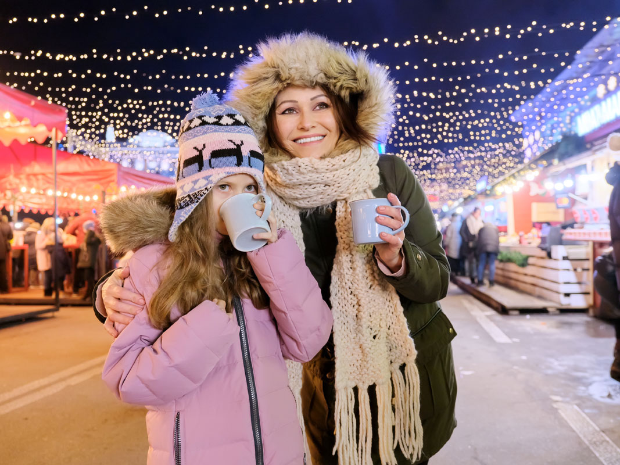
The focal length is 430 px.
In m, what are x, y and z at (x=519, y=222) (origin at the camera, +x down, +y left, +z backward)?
(-0.47, -9.57, -19.78)

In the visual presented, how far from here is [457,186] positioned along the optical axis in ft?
120

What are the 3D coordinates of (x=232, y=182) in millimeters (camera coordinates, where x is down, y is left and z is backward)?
(-154, 240, -1335)

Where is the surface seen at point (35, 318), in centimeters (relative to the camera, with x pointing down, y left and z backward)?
(154, 494, -774)

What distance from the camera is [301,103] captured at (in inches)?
60.7

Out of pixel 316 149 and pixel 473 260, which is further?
pixel 473 260

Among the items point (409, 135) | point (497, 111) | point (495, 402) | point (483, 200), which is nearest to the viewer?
point (495, 402)

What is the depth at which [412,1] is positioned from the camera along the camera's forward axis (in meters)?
10.5

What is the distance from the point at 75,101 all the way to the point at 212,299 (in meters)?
14.6

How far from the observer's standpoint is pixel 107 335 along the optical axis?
20.4 feet

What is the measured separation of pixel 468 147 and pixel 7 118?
21.5 m

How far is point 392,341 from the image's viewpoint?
146cm

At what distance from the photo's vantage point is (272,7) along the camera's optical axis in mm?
8931

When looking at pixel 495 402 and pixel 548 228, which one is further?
pixel 548 228

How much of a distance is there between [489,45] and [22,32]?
33.4ft

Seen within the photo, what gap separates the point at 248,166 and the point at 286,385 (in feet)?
2.21

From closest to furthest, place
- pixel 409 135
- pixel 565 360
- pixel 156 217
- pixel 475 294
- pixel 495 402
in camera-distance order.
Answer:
pixel 156 217
pixel 495 402
pixel 565 360
pixel 475 294
pixel 409 135

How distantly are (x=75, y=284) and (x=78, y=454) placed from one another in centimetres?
869

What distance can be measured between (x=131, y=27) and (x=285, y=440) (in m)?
9.51

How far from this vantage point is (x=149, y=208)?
132 cm

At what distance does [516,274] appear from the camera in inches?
362

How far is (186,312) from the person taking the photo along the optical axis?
1.20 m

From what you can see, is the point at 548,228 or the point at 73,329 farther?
the point at 548,228
